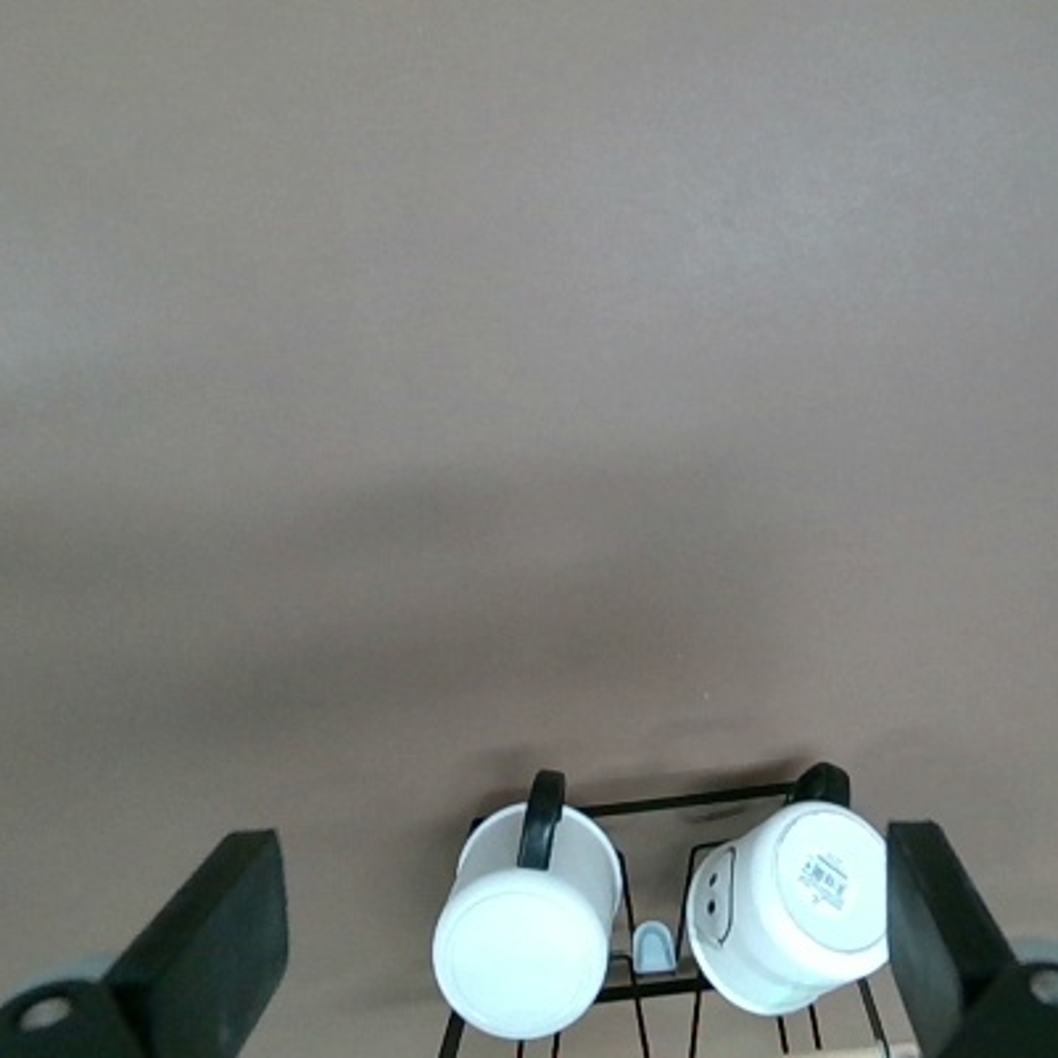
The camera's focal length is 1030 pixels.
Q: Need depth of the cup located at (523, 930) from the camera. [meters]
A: Depth: 0.495 meters.
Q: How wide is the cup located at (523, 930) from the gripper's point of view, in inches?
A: Just about 3.2 inches.
